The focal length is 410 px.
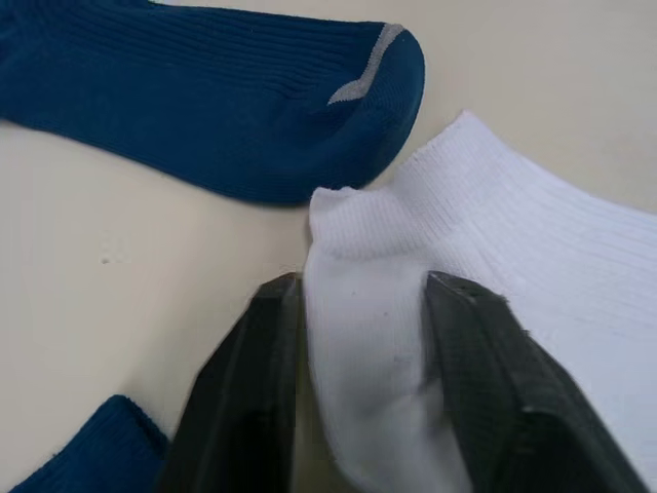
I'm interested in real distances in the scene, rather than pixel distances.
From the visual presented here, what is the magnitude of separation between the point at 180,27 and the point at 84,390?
0.132 metres

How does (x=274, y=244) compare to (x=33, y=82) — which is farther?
(x=33, y=82)

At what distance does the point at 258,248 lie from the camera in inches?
4.32

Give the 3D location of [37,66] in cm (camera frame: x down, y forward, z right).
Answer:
(-6.7, 15.1, -10.8)

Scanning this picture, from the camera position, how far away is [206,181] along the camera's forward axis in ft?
0.393

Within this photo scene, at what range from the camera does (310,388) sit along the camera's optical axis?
0.294 feet

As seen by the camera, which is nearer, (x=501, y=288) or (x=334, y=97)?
(x=501, y=288)

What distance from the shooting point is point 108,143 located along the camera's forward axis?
13.1 centimetres

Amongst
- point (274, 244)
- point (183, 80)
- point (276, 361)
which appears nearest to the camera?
point (276, 361)

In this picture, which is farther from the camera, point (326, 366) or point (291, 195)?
point (291, 195)

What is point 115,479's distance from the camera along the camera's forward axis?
3.17 inches

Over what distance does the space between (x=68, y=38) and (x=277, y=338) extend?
0.161m

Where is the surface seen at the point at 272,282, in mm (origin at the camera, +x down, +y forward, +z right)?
(8, 91, -12)

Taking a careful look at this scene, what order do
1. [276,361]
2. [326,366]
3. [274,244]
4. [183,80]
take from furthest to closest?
[183,80] > [274,244] > [326,366] > [276,361]

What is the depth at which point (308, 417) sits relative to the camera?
0.087 meters

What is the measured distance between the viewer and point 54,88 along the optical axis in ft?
0.475

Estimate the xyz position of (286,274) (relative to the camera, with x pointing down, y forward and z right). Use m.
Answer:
(0.007, 0.099, -0.010)

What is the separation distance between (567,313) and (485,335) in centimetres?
4.0

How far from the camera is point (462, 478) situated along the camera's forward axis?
2.97 inches

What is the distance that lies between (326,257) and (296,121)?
1.86 inches

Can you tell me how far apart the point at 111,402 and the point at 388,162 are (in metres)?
0.093

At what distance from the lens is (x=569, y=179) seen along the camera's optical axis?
4.54 inches

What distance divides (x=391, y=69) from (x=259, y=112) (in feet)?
0.144
